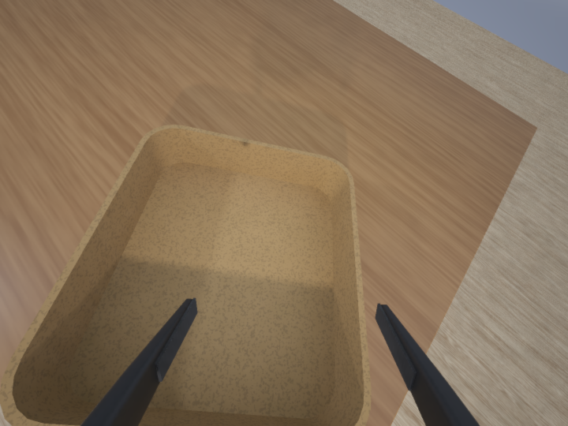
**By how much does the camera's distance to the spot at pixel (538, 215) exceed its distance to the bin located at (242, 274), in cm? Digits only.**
112.4

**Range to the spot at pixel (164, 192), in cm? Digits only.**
26.5

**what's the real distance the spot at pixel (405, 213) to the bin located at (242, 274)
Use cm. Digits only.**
23.7

